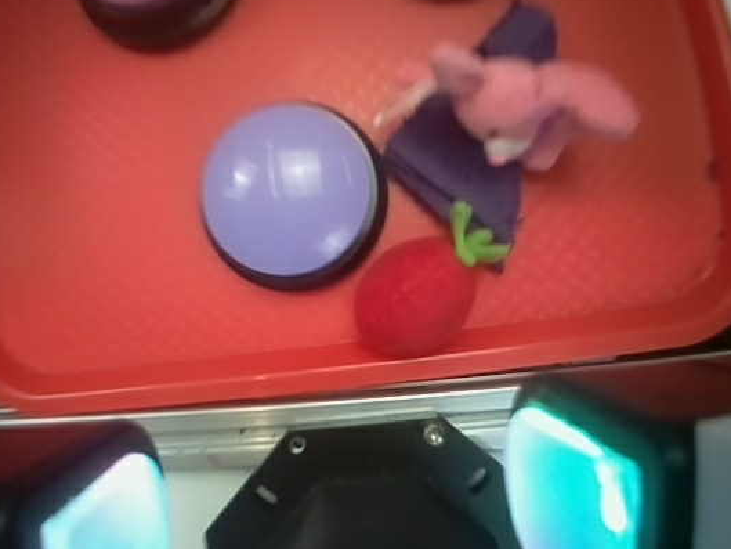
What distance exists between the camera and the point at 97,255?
0.702 ft

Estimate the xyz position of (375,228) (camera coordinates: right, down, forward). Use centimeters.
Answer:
(0.4, -2.0, 19.7)

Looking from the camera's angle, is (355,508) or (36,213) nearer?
(355,508)

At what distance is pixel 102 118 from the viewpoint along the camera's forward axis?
216mm

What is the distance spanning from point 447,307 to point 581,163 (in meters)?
0.102

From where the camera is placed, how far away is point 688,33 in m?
0.221

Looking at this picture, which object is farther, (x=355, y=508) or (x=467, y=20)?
(x=467, y=20)

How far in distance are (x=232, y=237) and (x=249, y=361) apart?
0.200 ft

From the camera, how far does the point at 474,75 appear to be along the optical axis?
0.537 ft

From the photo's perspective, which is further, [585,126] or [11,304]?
[11,304]

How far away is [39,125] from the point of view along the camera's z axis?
215 mm

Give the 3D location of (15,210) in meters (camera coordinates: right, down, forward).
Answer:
(-0.177, -0.033, 0.214)

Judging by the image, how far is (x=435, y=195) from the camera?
205mm

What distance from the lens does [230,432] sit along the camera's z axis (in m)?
0.208

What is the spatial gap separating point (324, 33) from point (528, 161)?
114 mm

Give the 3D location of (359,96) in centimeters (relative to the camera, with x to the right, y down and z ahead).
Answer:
(-0.2, -8.5, 21.7)

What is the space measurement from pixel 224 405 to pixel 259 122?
0.420 feet

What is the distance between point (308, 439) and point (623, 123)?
0.577ft

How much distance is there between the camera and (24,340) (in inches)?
8.38

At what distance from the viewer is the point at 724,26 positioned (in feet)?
0.683

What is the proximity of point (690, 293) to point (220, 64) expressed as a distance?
0.250m
